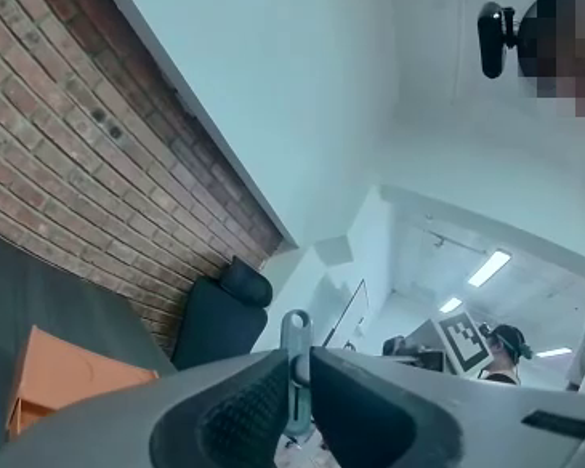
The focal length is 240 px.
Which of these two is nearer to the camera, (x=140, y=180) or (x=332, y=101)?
(x=140, y=180)

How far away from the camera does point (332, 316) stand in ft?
8.025

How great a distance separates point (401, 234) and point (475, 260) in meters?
1.216

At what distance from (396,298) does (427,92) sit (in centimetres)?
495.7

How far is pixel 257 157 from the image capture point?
91.4 cm

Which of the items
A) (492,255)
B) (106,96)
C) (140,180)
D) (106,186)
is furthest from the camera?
(492,255)

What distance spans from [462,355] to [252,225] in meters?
1.128

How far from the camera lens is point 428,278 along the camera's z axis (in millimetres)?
4417

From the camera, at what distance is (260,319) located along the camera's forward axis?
1234mm

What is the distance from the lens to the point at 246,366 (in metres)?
0.090

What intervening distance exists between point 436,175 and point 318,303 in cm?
140.2

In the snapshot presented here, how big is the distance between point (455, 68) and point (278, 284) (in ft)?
6.725

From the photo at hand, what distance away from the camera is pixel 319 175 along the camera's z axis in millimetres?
1333

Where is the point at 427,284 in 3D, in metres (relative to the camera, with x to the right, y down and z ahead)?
(2.859, 1.077, 4.704)

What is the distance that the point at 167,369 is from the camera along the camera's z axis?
57.0 cm

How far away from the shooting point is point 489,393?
5.4 cm

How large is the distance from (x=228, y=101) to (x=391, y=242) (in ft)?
11.989

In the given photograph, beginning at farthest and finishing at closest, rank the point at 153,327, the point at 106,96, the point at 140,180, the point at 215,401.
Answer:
the point at 153,327
the point at 140,180
the point at 106,96
the point at 215,401

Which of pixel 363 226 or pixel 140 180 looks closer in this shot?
pixel 140 180

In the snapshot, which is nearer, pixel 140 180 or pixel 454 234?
pixel 140 180

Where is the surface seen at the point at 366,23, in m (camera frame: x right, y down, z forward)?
(0.442, -1.261, 1.138)

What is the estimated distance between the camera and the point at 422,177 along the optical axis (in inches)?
59.75

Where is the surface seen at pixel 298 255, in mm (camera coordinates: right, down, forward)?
(38, 128, 1420)
